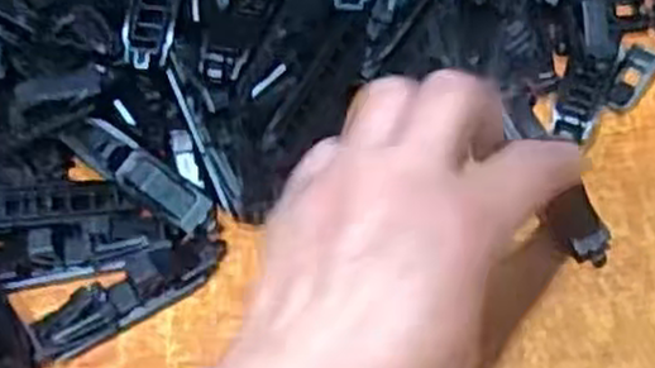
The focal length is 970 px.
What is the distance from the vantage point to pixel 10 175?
40.7 centimetres

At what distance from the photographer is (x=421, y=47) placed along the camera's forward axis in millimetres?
427

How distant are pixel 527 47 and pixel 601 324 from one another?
0.413ft

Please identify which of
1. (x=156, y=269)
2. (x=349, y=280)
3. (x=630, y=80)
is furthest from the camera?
(x=630, y=80)

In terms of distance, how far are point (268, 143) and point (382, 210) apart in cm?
11.0

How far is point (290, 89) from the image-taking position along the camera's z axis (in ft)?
1.31

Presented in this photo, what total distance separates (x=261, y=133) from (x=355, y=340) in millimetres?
136

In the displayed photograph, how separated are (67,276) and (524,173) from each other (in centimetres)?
19.2

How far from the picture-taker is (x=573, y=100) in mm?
409

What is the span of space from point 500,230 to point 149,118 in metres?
0.19

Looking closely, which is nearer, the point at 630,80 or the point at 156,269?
the point at 156,269

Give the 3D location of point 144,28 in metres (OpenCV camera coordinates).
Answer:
(-0.075, -0.064, 0.407)

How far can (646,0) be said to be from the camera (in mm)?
453

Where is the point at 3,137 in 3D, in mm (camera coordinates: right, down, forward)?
(-131, -19, 406)

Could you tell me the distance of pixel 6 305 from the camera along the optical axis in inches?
15.19

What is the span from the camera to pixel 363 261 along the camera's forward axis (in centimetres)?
28.9

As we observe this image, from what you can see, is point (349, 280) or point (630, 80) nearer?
point (349, 280)

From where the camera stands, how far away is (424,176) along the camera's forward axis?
0.980ft

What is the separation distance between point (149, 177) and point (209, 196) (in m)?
0.03

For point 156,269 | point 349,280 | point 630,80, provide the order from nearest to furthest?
point 349,280 < point 156,269 < point 630,80

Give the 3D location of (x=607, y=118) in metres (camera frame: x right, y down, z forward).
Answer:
(0.125, -0.029, 0.423)

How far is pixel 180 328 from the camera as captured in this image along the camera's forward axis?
384 mm

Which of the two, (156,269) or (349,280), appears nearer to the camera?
(349,280)
